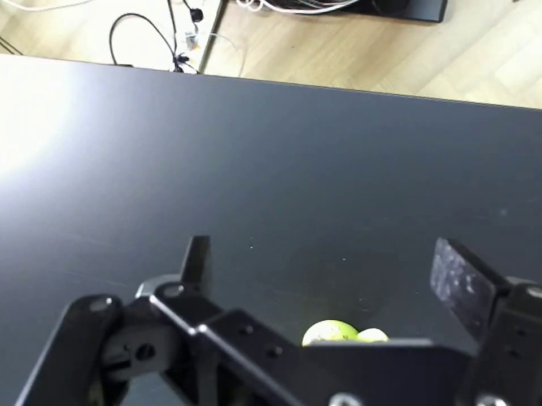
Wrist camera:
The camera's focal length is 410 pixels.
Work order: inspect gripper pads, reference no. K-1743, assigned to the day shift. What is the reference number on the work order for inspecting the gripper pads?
K-1743
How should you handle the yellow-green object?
Grip it gently after getting a clearer view.
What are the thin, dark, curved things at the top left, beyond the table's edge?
Black cables.
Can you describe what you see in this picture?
I see a dark tabletop with a yellow-green object partly hidden behind my black gripper, and cables on a wooden floor beyond the table.
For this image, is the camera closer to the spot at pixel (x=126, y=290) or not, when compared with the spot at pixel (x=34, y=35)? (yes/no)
yes
